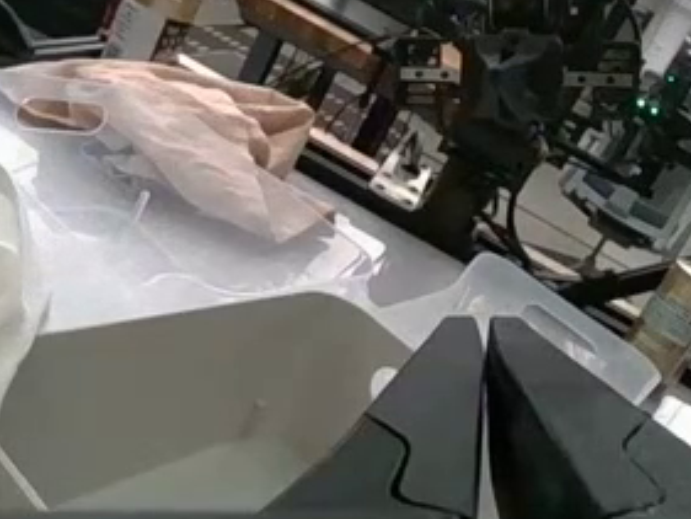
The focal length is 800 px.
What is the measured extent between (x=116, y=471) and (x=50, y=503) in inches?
1.08

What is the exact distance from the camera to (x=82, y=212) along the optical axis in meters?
0.500

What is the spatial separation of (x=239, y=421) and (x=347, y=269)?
0.800 ft

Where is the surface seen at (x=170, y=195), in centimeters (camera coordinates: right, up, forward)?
(-12.2, 4.6, 57.5)

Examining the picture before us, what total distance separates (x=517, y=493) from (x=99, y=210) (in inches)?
18.15

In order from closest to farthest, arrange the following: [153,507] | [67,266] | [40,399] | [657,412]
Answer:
[40,399], [153,507], [67,266], [657,412]

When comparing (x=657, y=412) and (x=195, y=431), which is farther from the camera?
(x=657, y=412)

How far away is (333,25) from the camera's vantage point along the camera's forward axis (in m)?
1.931

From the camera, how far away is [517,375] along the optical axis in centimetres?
8.4

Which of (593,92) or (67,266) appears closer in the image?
(67,266)

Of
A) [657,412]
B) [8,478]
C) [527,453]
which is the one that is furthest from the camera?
[657,412]

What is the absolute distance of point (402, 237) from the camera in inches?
29.29

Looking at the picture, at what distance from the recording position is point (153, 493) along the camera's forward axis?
33.1 cm

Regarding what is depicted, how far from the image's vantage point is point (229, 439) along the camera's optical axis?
1.227 feet

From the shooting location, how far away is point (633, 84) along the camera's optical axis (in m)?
0.567

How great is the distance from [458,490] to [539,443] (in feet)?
0.051

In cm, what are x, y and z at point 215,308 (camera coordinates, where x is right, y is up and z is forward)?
(-4.9, -1.8, 31.2)

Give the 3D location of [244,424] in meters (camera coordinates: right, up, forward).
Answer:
(-0.045, -0.075, 0.375)

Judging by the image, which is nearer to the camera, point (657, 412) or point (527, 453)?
point (527, 453)

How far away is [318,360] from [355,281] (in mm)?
221

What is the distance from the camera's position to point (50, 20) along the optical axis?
360.8cm

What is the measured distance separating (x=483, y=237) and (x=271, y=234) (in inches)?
12.21

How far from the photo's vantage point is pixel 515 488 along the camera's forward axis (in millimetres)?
86
